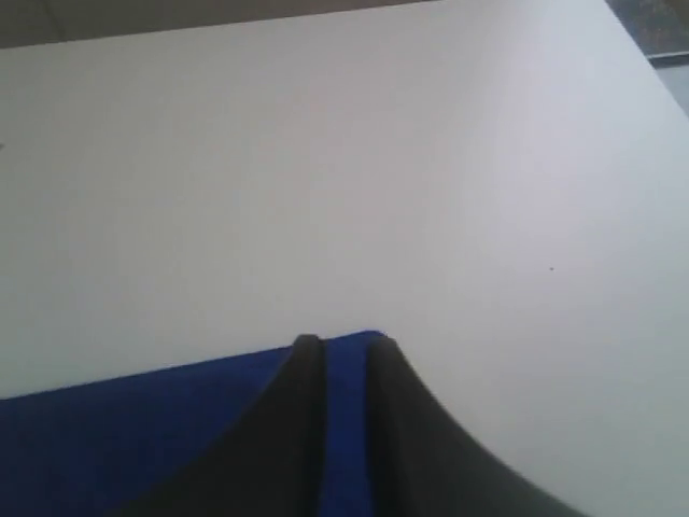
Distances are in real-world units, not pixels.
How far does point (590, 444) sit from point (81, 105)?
327 mm

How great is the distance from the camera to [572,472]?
20.5 cm

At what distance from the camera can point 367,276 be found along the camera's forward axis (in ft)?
0.833

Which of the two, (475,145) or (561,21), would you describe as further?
(561,21)

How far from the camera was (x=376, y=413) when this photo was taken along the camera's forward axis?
9.5cm

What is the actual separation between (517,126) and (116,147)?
0.230 meters

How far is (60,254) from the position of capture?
268mm

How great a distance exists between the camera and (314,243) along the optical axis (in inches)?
10.45

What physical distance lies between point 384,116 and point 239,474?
10.60 inches

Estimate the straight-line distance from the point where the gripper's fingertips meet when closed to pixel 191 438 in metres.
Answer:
0.122

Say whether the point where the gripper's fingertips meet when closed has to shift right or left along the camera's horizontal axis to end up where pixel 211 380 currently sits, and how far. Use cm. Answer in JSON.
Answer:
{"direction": "left", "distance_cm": 5.6}

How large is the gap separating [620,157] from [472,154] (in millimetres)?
79

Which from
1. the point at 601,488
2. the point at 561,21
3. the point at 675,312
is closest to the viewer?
the point at 601,488

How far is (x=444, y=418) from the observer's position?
84 mm

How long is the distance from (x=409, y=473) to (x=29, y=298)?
24.4cm

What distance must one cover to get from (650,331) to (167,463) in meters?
0.210

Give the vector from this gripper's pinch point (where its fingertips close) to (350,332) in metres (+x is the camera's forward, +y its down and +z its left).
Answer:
(0.118, 0.012, -0.004)

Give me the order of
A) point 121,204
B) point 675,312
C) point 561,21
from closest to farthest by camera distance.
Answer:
point 675,312
point 121,204
point 561,21

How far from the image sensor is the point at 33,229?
277 mm

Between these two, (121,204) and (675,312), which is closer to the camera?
(675,312)

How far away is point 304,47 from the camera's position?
0.352m

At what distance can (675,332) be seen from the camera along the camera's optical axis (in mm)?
233

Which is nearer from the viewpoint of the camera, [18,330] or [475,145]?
[18,330]

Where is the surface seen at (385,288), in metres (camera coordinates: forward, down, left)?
(0.250, 0.025, -0.020)

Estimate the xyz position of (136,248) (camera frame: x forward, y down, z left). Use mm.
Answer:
(268, 6, 104)

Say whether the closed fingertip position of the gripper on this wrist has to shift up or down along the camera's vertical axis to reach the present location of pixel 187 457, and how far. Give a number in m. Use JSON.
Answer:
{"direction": "down", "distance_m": 0.055}

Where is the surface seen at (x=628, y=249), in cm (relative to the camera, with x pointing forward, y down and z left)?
(25.7, 0.7, -13.7)
